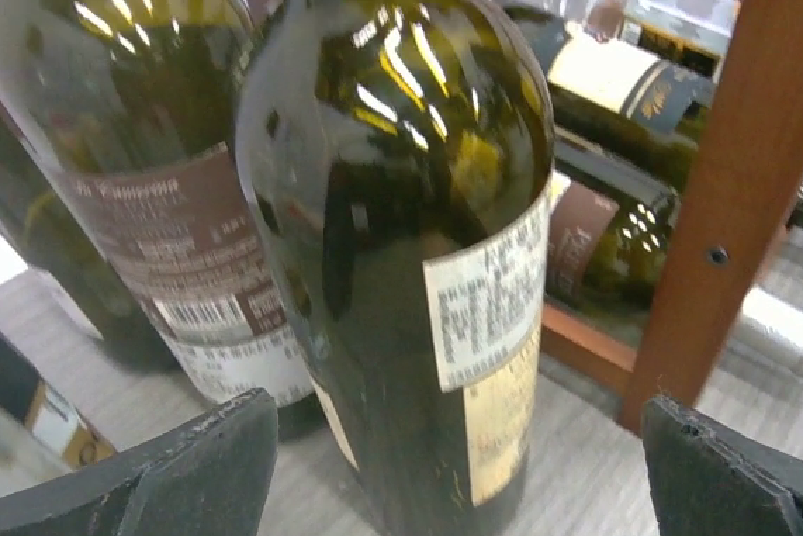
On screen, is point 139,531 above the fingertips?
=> No
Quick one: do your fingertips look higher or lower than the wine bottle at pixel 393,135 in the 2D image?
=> Lower
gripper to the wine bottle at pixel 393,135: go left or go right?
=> Left
